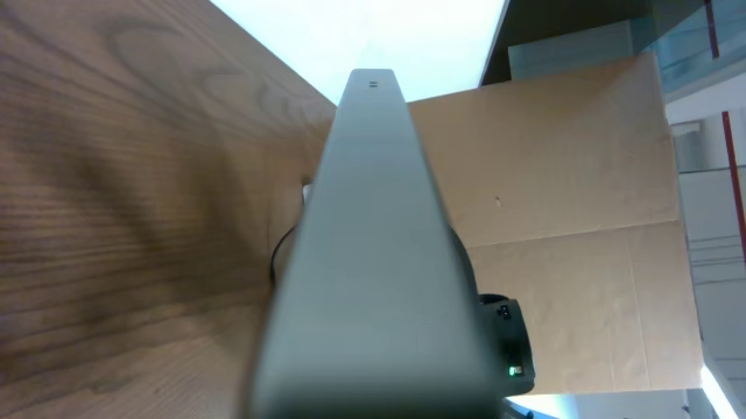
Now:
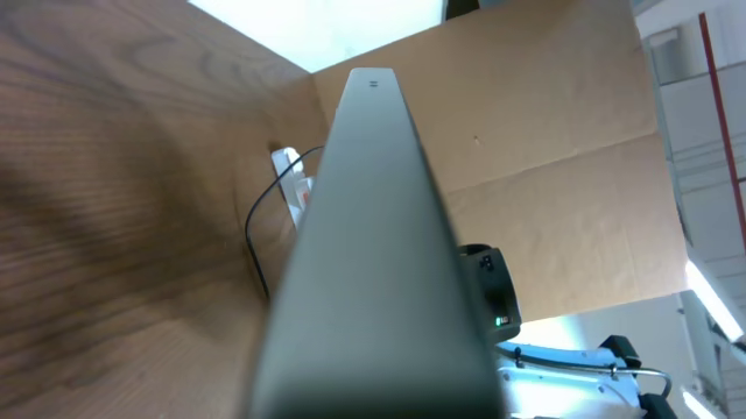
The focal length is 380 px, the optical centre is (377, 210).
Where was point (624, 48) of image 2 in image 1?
[652, 135]
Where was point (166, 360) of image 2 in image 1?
[181, 378]
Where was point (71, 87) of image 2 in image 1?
[149, 104]
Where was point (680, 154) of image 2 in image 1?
[695, 243]
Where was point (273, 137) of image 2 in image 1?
[306, 172]
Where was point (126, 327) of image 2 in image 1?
[153, 339]
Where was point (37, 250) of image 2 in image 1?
[94, 251]
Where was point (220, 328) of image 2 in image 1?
[234, 354]
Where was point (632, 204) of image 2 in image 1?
[648, 288]
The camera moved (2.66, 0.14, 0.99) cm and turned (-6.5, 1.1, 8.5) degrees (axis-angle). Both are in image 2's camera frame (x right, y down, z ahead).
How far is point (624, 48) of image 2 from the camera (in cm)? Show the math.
In image 1: (652, 135)
Lens distortion: small
Corrected for the turn = (652, 135) rotated by (6.5, -1.1, -8.5) degrees = (633, 50)
Disparity in x = 633 - 624 = 9 px, too small to triangulate
Depth by eye ≈ 87.2 cm
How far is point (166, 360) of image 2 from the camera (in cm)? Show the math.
In image 1: (181, 378)
Lens distortion: small
Corrected for the turn = (181, 378) rotated by (6.5, -1.1, -8.5) degrees = (204, 356)
Disparity in x = 204 - 166 = 38 px
Pixels from centre = 204 - 377 = -173 px
Depth = (focal length * move right - pixels from centre * move ahead) / disparity = (380 * 2.66 - (-173) * 0.99) / 38 = (1010.8 - (-171.27)) / 38 = 1182.07 / 38 = 31.1 cm
